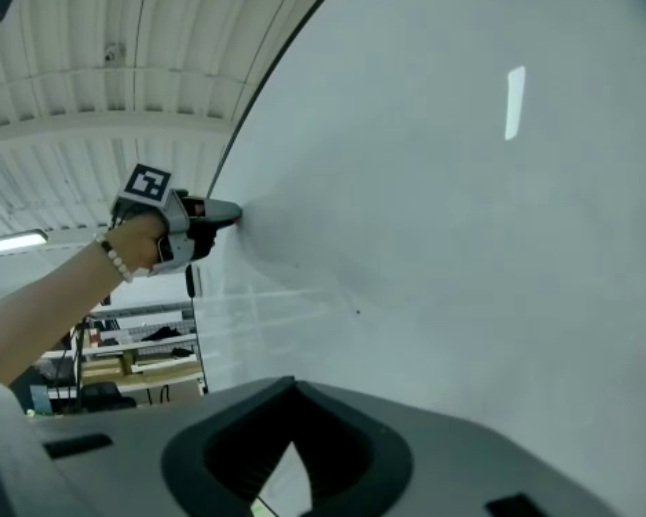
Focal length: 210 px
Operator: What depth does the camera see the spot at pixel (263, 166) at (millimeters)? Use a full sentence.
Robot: The spot at pixel (263, 166) is at a depth of 288 millimeters.
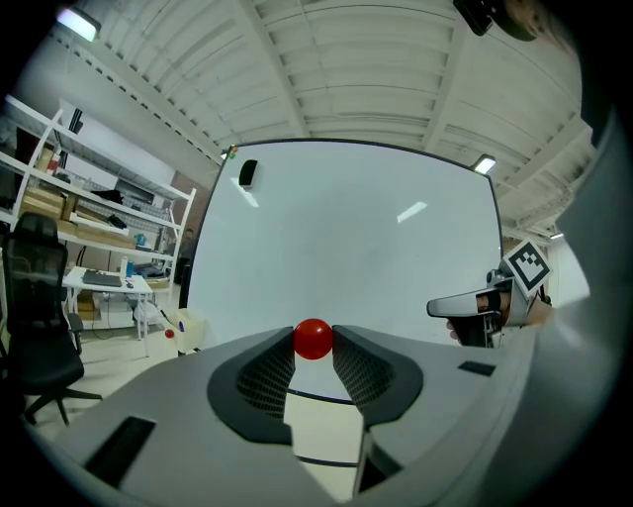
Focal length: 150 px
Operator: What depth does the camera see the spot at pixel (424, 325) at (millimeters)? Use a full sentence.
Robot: The spot at pixel (424, 325) is at a depth of 351 millimeters.
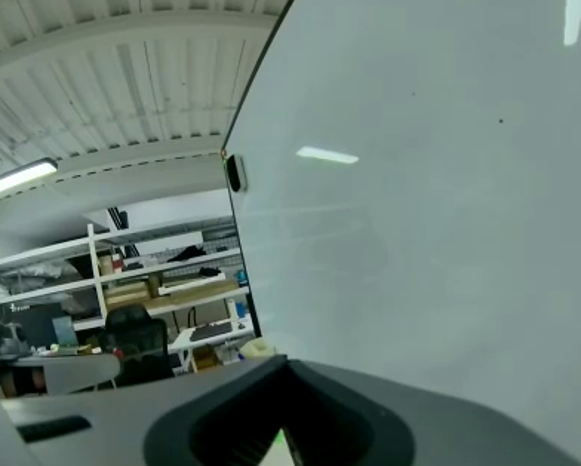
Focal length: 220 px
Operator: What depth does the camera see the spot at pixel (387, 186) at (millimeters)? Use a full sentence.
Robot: The spot at pixel (387, 186) is at a depth of 241 millimeters.
